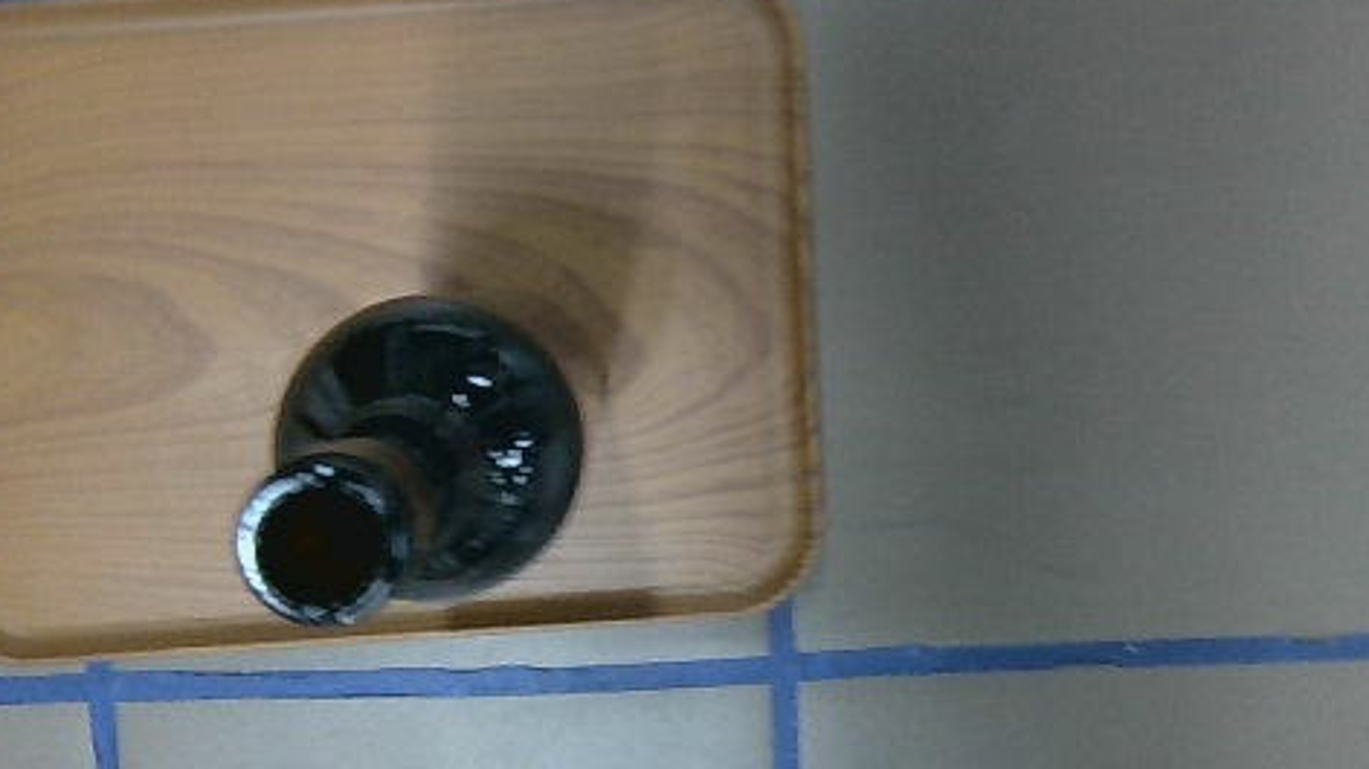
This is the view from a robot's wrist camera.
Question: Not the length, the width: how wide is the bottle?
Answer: 82 mm

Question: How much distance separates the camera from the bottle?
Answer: 344 mm

